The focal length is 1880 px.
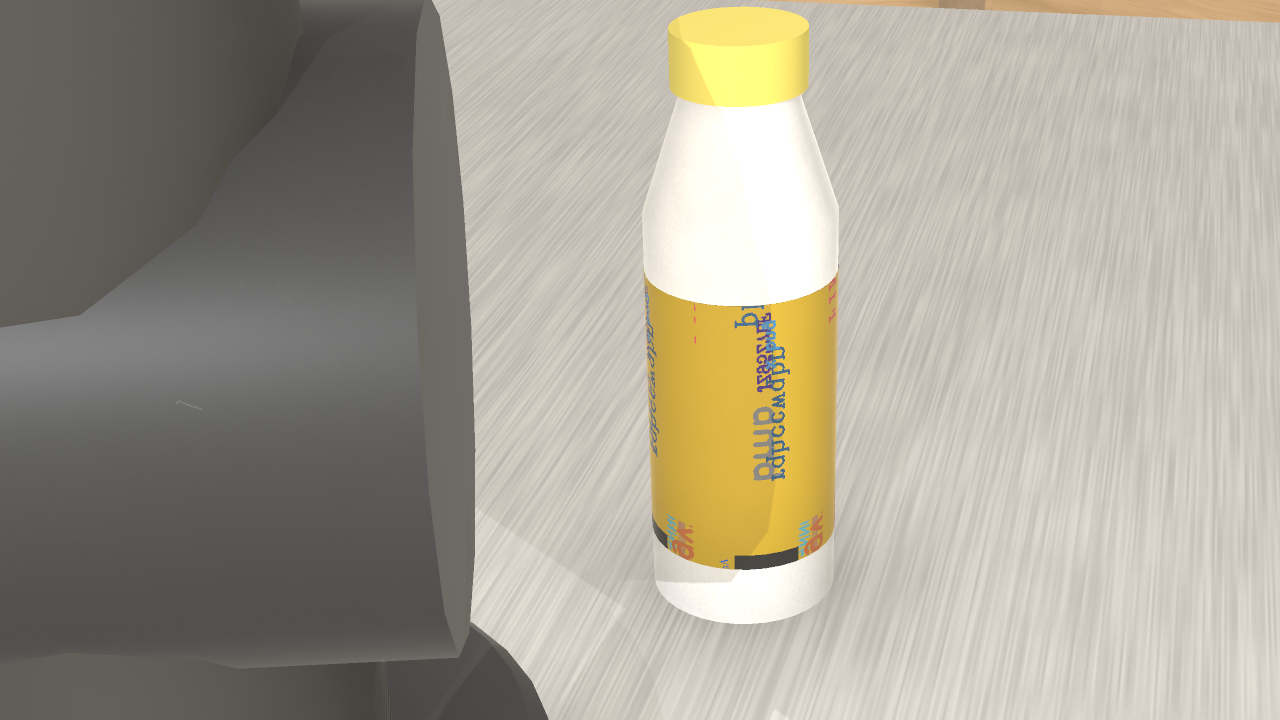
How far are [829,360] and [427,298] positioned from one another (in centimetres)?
16.7

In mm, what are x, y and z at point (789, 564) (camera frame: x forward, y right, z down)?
(435, 35, 47)

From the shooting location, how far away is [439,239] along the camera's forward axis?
0.977ft

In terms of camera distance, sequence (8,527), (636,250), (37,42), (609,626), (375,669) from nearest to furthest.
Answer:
1. (37,42)
2. (8,527)
3. (375,669)
4. (609,626)
5. (636,250)

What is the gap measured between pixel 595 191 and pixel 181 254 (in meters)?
0.45

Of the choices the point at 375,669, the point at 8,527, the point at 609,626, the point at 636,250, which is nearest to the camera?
the point at 8,527

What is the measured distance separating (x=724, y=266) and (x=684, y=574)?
81 mm

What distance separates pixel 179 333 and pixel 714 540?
199 mm

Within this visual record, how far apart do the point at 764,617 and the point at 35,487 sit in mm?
217

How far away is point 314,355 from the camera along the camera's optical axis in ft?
0.84

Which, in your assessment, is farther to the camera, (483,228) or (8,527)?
(483,228)

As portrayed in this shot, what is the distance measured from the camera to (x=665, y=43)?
86.4 centimetres

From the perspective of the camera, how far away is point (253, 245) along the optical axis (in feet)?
0.84

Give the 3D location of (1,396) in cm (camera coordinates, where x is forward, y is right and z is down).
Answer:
(25.5, -8.7, 0.5)

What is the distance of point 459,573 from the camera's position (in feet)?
1.00

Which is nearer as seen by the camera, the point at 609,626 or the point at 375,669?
the point at 375,669

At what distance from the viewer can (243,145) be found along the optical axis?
0.26 metres

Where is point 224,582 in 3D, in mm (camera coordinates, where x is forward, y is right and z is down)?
(269, -60, 32)

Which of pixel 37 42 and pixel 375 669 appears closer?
pixel 37 42

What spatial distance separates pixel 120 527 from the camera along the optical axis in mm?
262

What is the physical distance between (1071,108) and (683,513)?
39.5 centimetres

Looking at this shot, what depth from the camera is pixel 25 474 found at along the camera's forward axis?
0.26 m

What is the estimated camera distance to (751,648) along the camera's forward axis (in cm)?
43.1
